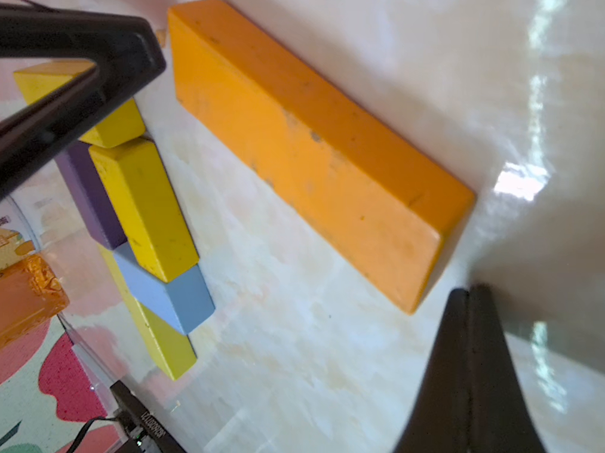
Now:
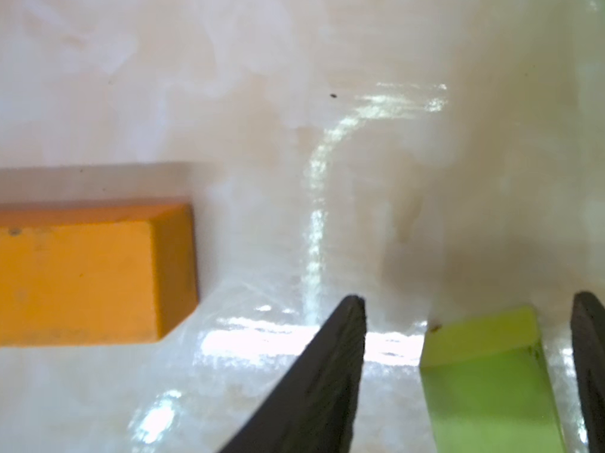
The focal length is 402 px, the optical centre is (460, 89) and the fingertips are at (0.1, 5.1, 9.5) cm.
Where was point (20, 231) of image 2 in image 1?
[318, 140]
